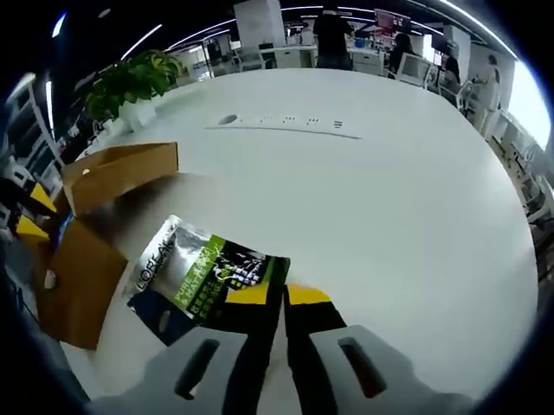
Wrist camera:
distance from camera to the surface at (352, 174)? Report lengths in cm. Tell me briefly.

Depth: 19.3 centimeters.

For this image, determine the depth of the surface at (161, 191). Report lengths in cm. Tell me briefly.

Estimated at 22.1 centimeters.

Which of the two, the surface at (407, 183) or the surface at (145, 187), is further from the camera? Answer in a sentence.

The surface at (145, 187) is further.

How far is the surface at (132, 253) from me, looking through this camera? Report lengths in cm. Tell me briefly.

Close to 16.1 centimeters.

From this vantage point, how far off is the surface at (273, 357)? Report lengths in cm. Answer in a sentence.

The depth is 9.3 centimeters.

